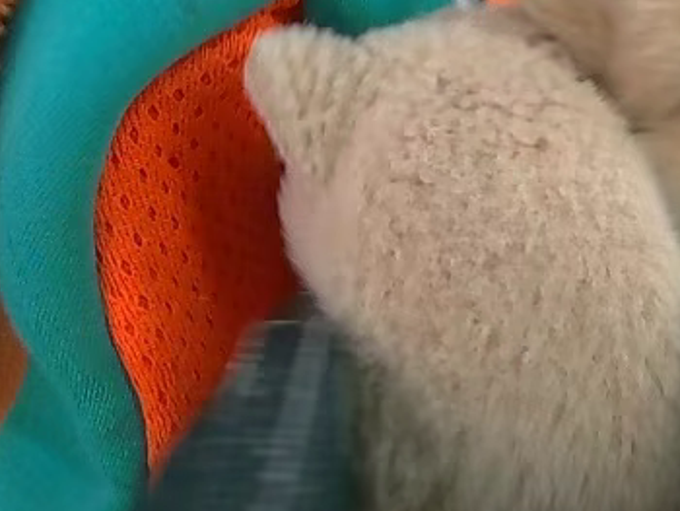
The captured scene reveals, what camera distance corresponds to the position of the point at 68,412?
0.338 feet

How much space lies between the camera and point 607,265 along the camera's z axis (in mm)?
75

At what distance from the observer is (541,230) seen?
77 millimetres

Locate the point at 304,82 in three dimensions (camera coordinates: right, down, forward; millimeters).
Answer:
(-4, -20, 91)

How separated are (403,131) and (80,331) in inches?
1.75

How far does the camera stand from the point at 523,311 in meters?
0.076

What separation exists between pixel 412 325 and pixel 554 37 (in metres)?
0.039

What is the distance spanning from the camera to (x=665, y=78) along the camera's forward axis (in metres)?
0.080

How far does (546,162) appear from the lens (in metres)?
0.079

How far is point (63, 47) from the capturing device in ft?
0.282

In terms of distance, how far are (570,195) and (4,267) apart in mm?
63

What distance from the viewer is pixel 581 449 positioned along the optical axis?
0.241ft

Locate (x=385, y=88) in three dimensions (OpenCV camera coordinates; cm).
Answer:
(0.5, -1.9, 8.8)

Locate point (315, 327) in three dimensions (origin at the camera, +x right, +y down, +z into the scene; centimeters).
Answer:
(-0.2, 0.8, 8.2)

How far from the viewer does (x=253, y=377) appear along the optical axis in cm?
7.6

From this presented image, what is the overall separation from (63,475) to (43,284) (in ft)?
0.105
